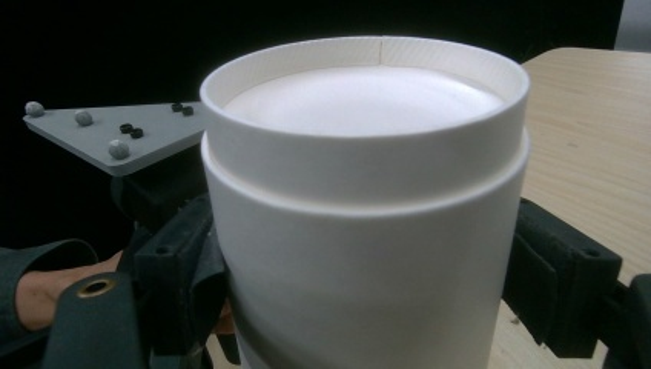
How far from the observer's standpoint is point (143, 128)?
124 mm

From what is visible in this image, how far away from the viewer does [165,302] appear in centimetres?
6.4

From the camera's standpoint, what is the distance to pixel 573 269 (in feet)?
0.21

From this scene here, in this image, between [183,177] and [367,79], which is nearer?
[367,79]

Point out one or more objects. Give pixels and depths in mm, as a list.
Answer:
- cup (369, 214): 48 mm

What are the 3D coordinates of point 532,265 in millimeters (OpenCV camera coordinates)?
(46, 18, 74)

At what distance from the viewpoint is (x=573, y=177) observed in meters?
0.29

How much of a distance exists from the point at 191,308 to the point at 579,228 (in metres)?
0.29

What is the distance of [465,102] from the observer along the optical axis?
0.229 feet

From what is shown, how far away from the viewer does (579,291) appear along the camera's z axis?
0.214 ft

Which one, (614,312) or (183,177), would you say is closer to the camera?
(614,312)

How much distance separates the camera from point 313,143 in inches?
1.76

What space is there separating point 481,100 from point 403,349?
0.05 metres

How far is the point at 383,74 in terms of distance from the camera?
0.09 m

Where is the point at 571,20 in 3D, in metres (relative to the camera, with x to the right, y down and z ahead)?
(0.793, -0.525, 1.063)

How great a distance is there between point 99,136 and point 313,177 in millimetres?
109

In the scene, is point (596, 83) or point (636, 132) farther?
point (596, 83)

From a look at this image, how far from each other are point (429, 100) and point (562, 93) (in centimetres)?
43.9
